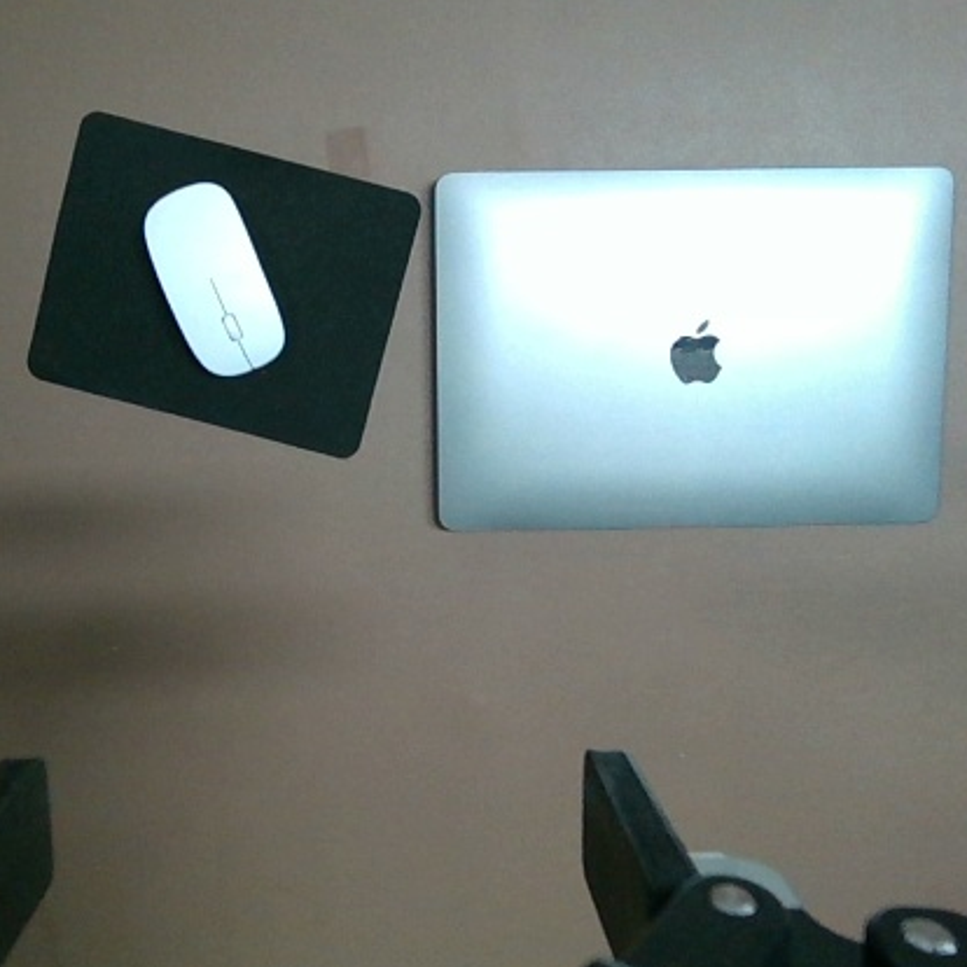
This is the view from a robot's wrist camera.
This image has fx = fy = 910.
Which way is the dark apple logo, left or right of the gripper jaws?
right
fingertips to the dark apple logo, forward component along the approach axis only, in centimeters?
37.9
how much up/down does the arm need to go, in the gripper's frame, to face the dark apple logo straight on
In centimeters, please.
7.1 up
